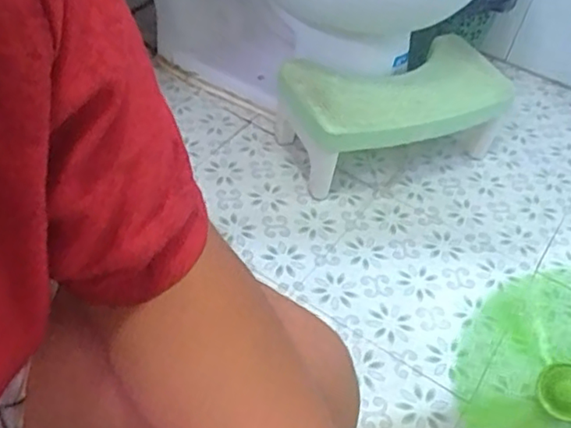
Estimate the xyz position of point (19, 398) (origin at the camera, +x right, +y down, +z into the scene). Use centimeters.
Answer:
(-16.0, 11.2, 36.9)

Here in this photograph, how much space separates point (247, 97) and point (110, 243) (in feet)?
3.65

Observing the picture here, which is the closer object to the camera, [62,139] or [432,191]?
[62,139]

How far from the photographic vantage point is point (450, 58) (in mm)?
1230

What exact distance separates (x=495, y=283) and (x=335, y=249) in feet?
0.89

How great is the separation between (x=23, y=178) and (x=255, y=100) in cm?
113.7

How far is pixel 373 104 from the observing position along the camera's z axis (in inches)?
43.50

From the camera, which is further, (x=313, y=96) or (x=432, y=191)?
(x=432, y=191)

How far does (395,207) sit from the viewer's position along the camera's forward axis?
1.17 m

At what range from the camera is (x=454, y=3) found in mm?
949

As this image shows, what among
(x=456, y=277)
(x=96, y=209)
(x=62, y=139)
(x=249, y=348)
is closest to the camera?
(x=62, y=139)

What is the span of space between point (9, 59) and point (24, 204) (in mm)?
57

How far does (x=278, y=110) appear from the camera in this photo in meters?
1.28

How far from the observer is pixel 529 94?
145.2cm

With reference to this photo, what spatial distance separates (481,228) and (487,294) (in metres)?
0.16

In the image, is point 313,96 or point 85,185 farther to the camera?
point 313,96

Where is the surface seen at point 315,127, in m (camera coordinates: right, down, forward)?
(0.052, -0.151, 1.094)

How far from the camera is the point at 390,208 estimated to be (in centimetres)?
116.3

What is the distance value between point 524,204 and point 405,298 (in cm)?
35.1

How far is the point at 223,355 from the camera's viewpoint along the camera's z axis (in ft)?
0.99

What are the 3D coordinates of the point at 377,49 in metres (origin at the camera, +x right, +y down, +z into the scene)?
(0.163, -0.294, 1.125)

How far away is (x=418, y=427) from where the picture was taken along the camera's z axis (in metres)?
0.87

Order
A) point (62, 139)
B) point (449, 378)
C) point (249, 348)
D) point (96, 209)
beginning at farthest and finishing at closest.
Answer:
point (449, 378)
point (249, 348)
point (96, 209)
point (62, 139)
